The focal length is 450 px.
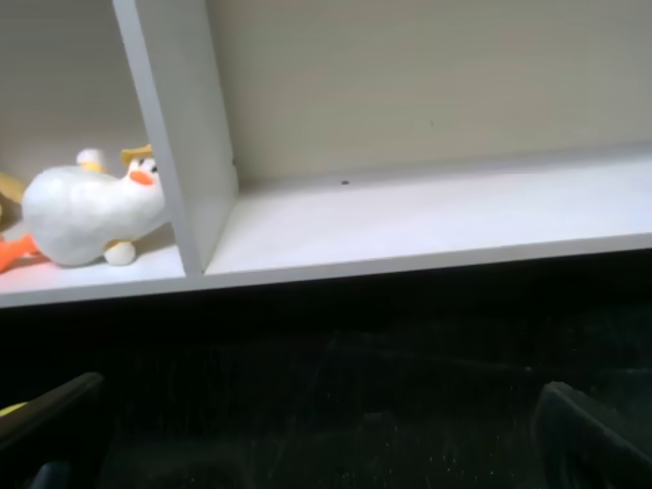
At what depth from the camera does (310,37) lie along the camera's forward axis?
0.412 m

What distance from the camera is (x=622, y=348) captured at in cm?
32.1

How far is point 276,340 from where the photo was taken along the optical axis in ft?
1.227

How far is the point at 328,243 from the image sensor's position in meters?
0.335

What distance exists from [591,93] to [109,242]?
46.8 cm

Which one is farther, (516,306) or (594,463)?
(516,306)

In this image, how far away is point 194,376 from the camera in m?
0.349

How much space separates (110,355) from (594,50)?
531 mm

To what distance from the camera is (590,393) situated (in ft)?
0.956

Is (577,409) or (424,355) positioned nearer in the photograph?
(577,409)

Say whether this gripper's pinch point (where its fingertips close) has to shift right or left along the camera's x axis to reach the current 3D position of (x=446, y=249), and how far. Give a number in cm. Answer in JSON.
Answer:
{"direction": "right", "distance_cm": 8.4}

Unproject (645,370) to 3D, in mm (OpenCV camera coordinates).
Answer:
(218, 86, 302)

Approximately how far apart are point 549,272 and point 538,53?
0.210m

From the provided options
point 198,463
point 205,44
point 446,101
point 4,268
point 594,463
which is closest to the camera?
point 594,463

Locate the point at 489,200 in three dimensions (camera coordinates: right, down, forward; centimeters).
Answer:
(13.9, -3.8, 37.9)

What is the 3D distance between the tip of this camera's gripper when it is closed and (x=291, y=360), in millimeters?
259

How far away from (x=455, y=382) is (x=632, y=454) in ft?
0.841

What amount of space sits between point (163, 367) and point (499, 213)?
0.299m

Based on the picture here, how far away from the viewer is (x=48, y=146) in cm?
43.8

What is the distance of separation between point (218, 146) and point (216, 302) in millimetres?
150

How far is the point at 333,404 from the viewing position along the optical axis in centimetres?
31.0

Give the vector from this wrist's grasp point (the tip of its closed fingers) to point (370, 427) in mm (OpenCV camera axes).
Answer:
(29, 88, 191)

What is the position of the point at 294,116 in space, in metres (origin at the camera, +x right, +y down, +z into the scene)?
(-0.032, -0.128, 0.444)

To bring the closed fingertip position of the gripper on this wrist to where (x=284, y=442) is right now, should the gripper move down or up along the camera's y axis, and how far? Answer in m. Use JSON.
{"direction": "down", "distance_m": 0.098}

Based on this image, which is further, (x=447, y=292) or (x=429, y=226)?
(x=447, y=292)

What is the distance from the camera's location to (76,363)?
1.258 feet

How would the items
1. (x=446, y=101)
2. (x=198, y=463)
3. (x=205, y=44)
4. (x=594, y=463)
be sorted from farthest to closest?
(x=446, y=101) → (x=205, y=44) → (x=198, y=463) → (x=594, y=463)
